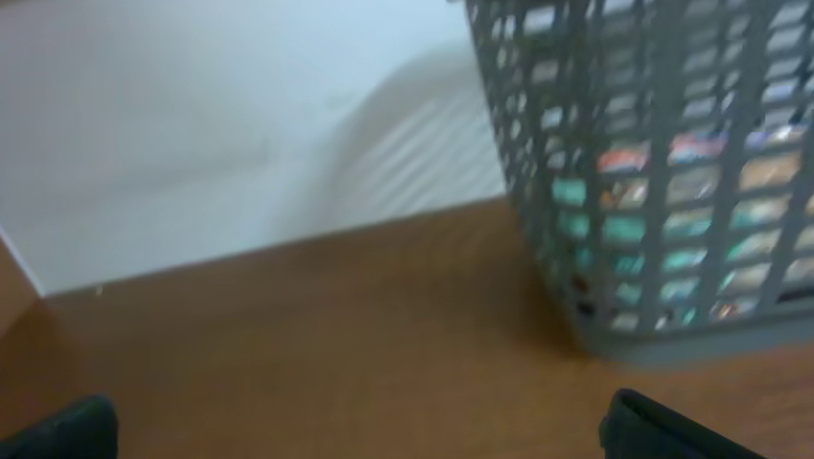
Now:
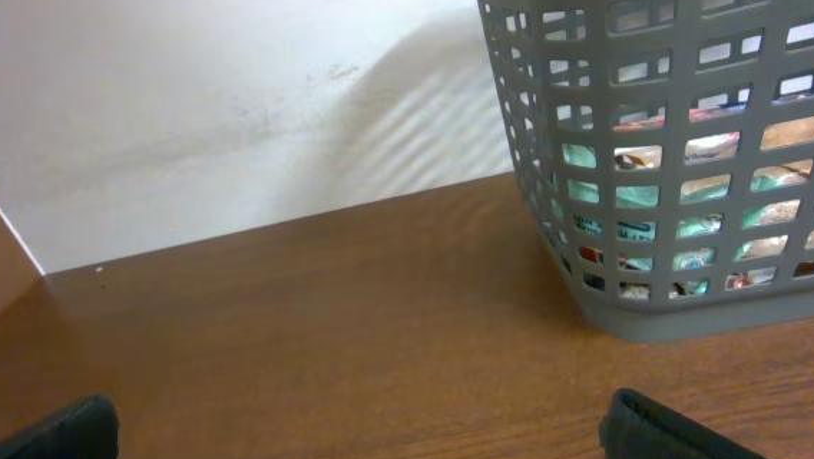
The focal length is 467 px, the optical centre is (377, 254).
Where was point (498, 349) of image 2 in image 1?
[493, 374]
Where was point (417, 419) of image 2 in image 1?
[415, 444]
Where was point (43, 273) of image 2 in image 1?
[42, 294]
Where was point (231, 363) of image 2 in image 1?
[231, 387]
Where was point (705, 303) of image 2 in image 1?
[692, 330]
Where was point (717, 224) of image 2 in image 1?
[701, 255]
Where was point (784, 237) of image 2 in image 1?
[767, 267]
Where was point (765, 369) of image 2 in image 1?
[752, 395]
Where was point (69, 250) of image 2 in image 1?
[68, 271]
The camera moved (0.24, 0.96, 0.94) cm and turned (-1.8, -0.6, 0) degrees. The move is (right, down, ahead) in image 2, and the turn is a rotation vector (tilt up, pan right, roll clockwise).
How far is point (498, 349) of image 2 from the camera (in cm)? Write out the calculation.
In image 1: (493, 374)
Lens distortion: small
Corrected for the turn = (493, 374) rotated by (1.8, 0.6, 0) degrees = (497, 359)
Parallax in y = 359 - 349 = 10 px
Pixels from centre = 359 - 254 = 105 px
Depth = (focal length · move down - pixels from centre · move ahead) / parallax = (467 · 0.96 - 105 · 0.94) / 10 = (448.32 - 98.7) / 10 = 349.62 / 10 = 35.0 cm
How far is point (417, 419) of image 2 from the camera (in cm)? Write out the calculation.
In image 1: (415, 444)
Lens distortion: small
Corrected for the turn = (415, 444) rotated by (1.8, 0.6, 0) degrees = (419, 427)
Parallax in y = 427 - 419 = 8 px, too small to triangulate
Depth ≈ 31.2 cm
